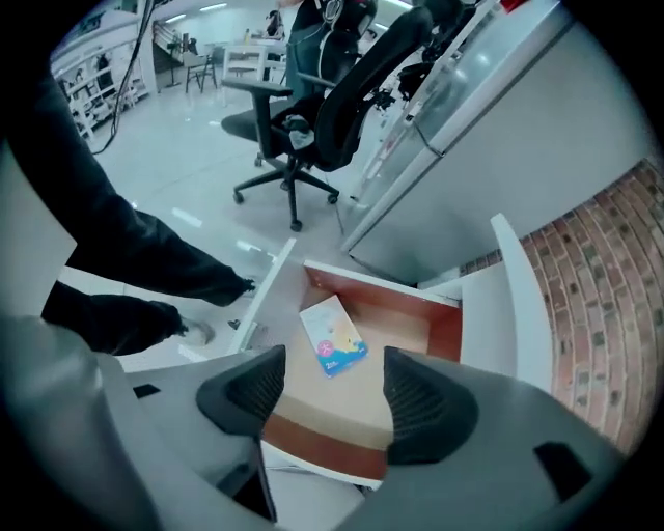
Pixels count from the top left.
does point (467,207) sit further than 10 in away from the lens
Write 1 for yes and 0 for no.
1

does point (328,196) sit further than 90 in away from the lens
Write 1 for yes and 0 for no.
0

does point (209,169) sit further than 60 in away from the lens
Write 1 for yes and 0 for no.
0

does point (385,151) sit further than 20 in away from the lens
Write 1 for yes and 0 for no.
1

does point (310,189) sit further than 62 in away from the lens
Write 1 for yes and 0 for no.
0

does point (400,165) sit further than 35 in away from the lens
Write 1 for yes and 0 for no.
0

